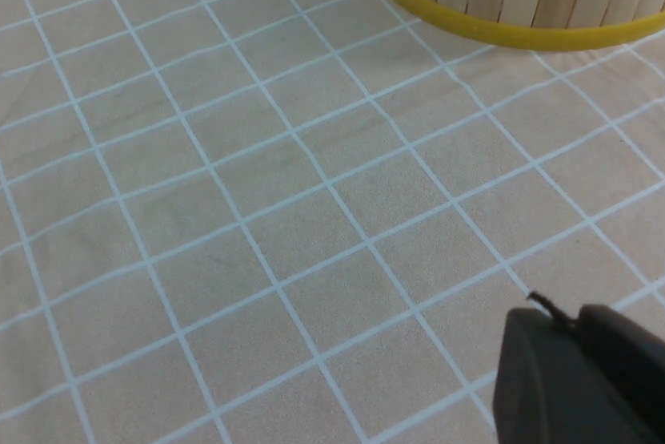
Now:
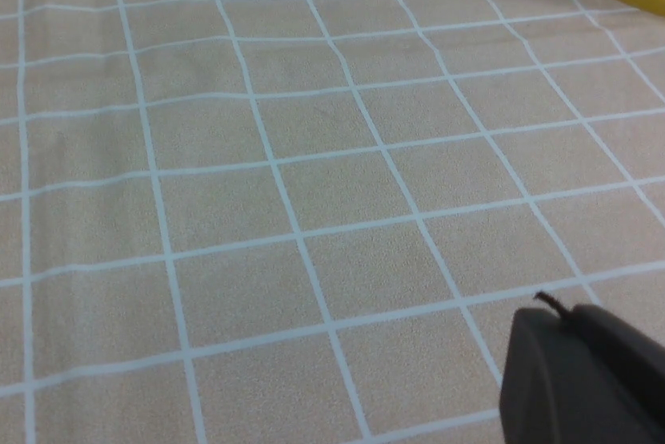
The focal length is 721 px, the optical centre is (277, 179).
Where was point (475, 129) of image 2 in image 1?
[358, 239]
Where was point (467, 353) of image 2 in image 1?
out of view
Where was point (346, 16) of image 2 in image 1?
[222, 133]
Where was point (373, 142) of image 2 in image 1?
[268, 282]
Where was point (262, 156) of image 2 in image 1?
[169, 329]
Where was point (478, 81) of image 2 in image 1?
[355, 180]
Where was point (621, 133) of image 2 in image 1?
[490, 207]
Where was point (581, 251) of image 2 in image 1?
[466, 357]
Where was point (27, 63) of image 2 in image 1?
out of view
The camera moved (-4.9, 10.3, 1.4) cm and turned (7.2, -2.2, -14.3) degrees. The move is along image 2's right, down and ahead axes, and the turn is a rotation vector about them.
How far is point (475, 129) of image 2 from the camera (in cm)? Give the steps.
Match in image 1: (358, 239)
Lens distortion: small
Without the rotation = (358, 239) rotated by (-7.2, 2.2, 14.3) degrees = (359, 354)
Disparity in y = 354 - 129 = 225 px
Pixels from centre = 354 - 179 = 175 px
Depth = (focal length · move down - pixels from centre · move ahead) / disparity = (721 · 10.3 - 175 · 1.4) / 225 = (7426.3 - 245) / 225 = 7181.3 / 225 = 31.9 cm
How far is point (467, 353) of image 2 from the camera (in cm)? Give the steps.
Match in image 1: out of view, so can't triangulate
Estimated depth ≈ 23.9 cm
